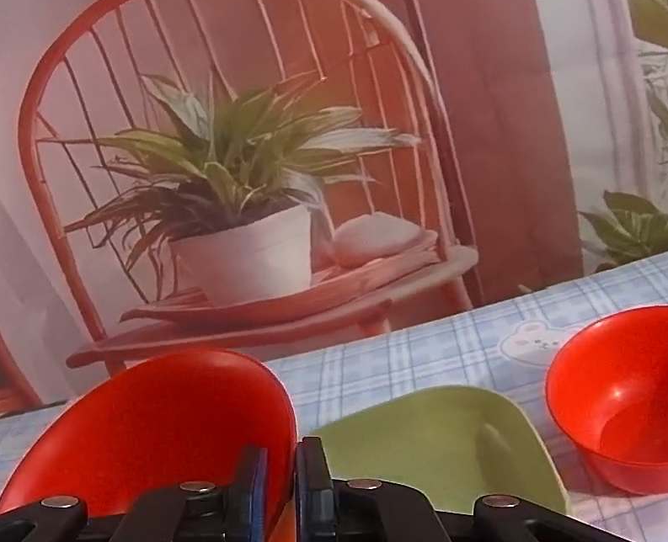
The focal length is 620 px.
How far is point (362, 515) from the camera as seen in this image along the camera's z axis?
96 millimetres

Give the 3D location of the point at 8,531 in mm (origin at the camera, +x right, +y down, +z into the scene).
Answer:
(-44, 36, 73)

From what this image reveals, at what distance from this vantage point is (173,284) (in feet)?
2.089

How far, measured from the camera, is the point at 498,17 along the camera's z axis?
0.514m

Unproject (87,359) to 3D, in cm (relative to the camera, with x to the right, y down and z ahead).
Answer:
(-28.4, 10.1, 68.5)

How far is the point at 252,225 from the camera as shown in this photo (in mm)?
601

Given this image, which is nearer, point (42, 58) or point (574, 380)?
point (574, 380)

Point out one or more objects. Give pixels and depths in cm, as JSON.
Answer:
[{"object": "green plate", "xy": [435, 445], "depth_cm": 32.2}]

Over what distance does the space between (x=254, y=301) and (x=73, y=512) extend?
0.558 metres

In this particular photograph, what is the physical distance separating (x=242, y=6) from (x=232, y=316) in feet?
1.023

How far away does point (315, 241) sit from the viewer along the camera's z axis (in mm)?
612

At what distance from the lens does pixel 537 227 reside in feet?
2.021

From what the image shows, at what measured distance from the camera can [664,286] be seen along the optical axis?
419 mm

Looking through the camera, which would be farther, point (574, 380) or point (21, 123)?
point (21, 123)

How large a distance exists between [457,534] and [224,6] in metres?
0.510

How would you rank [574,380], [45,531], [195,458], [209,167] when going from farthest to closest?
[209,167], [574,380], [195,458], [45,531]

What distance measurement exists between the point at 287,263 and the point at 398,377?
8.82 inches

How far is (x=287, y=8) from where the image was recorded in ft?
1.669
